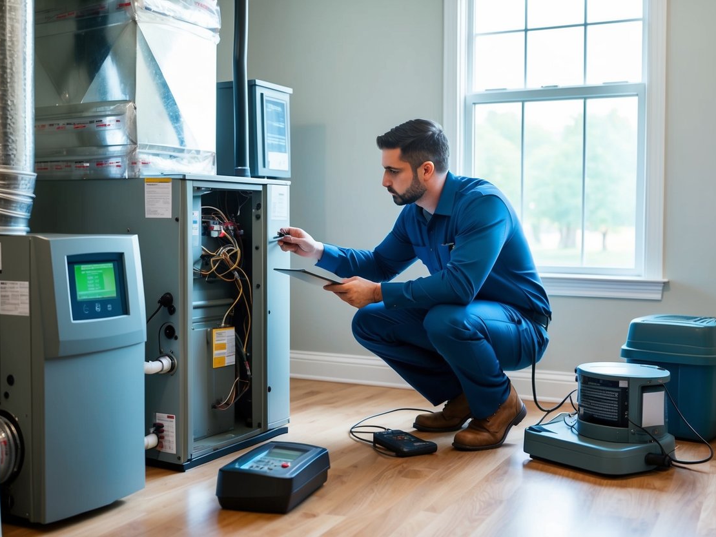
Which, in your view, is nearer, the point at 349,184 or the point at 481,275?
the point at 481,275

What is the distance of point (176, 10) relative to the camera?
2647 mm

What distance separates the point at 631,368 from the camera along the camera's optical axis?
2.57 m

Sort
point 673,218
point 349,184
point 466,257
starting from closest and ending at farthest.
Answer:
point 466,257, point 673,218, point 349,184

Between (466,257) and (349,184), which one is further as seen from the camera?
(349,184)

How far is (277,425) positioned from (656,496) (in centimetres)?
137

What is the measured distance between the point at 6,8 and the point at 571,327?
2.61 meters

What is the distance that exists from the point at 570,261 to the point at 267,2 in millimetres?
2130

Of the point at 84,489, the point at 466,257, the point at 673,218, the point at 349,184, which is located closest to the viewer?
the point at 84,489

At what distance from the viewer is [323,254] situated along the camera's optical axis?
9.94 feet

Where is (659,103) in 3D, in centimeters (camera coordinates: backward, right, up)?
(-333, 130, 71)

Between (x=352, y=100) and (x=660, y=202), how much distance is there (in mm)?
1595

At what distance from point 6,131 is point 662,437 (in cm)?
221

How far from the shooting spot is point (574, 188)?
11.8 ft

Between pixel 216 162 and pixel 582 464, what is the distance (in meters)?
1.78

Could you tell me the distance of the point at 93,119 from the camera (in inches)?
102

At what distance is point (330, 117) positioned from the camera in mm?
4043

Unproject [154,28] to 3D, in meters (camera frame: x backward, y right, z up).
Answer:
(-2.57, -0.68, 0.80)

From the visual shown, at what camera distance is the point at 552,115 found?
143 inches

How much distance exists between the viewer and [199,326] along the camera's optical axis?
2.65 m

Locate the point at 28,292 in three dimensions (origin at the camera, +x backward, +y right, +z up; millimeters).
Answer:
(-1970, -842, -62)

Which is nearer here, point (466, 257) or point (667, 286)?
point (466, 257)

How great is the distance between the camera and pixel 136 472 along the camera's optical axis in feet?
7.24
